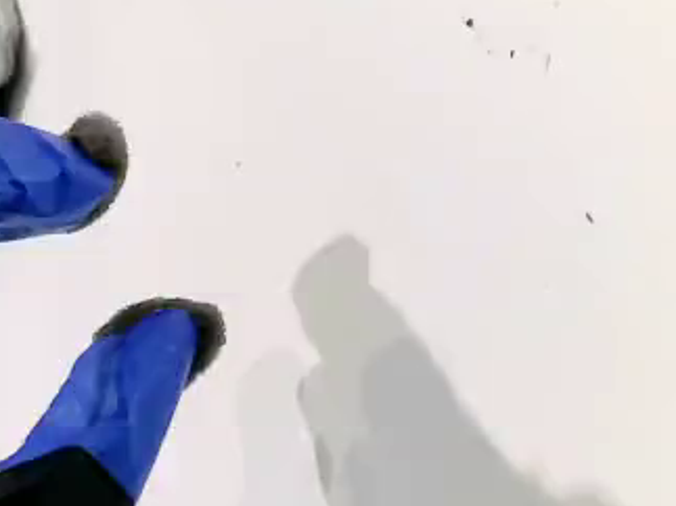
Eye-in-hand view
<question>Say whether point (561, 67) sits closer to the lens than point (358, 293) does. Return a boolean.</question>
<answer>true</answer>
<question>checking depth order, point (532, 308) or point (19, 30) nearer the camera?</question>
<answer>Closer: point (532, 308)</answer>
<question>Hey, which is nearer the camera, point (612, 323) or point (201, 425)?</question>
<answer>Point (612, 323), it seems.</answer>
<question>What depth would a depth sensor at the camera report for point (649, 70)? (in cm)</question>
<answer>Roughly 11.2 cm.</answer>
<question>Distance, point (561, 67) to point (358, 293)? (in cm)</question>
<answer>4.7 cm</answer>
